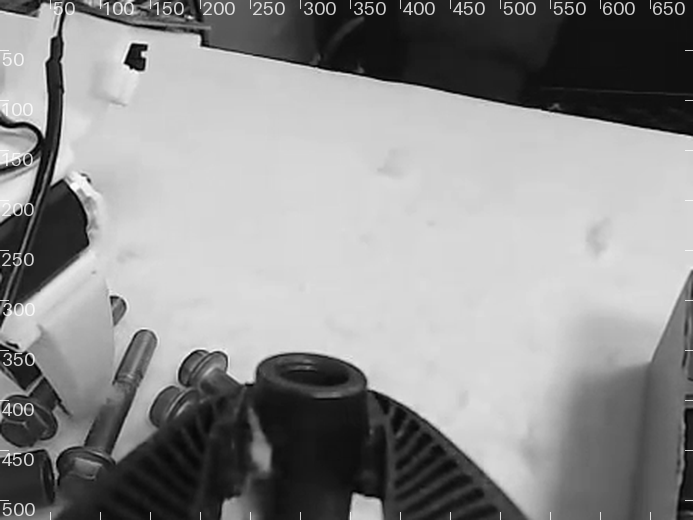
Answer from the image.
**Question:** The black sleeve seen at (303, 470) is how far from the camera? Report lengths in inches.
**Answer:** 4.7 inches.

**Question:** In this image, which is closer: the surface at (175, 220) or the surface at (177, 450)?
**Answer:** The surface at (177, 450).

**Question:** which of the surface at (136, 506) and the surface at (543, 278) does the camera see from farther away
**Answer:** The surface at (543, 278).

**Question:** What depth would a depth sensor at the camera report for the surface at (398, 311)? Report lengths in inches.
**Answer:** 11.6 inches.

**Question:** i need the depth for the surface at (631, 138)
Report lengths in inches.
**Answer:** 16.3 inches.

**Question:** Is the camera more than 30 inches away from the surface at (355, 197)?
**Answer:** No.

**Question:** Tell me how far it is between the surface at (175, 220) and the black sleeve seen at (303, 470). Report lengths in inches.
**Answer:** 9.4 inches.

